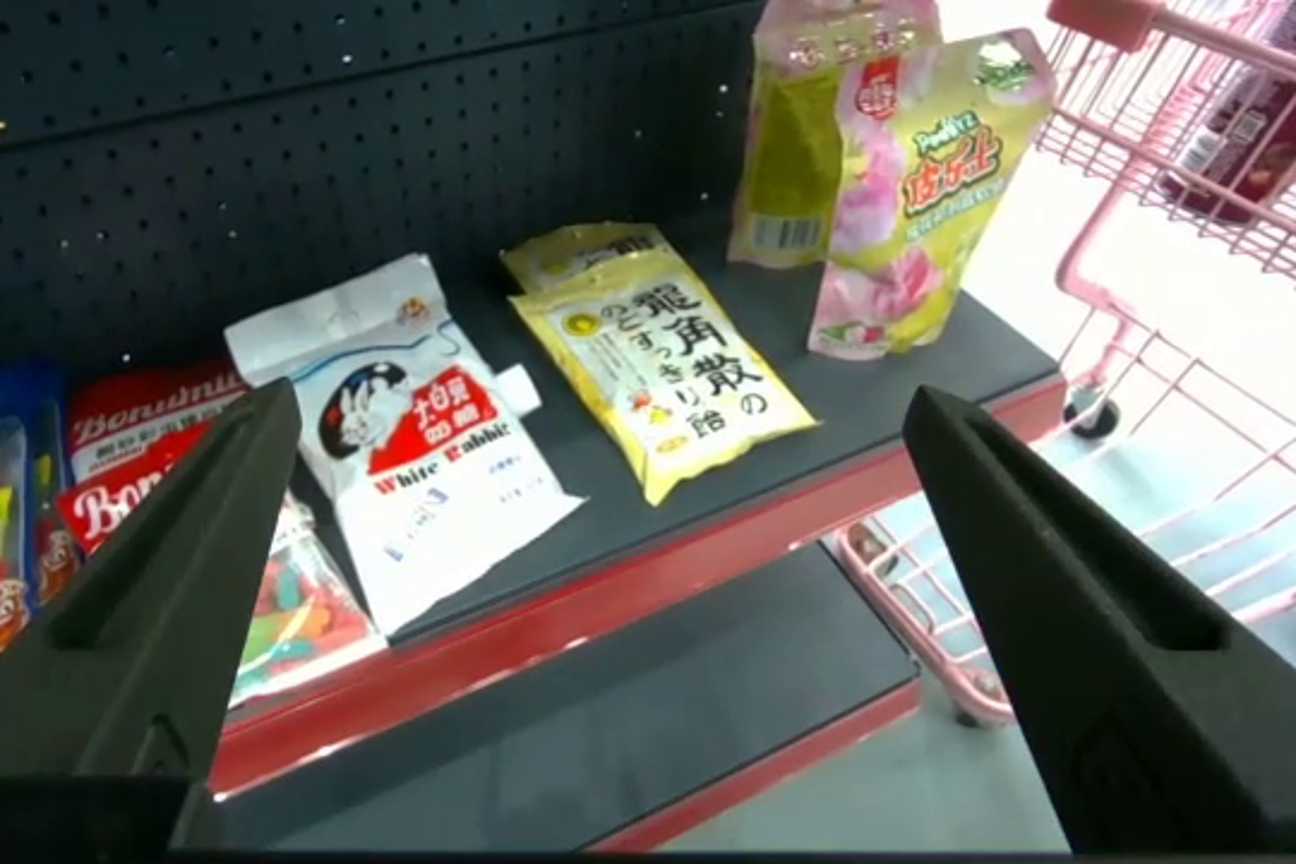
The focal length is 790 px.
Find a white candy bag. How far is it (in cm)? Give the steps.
Pixel: (435, 476)
Opposite edges: (315, 477), (488, 368)
Apparent size = √((488 − 315)² + (477 − 368)²) = 204 px
Physical size ≈ 12.4 cm
Distance from the camera = focal length × physical size ÷ apparent size = 790 × 12.4 ÷ 204 = 48.0 cm
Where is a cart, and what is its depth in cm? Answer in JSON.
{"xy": [1129, 454], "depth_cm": 123.0}
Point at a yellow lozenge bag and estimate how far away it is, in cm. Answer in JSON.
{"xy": [685, 394], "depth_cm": 50.7}
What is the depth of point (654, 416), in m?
0.494
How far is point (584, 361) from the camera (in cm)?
52.3
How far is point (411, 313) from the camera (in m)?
0.519
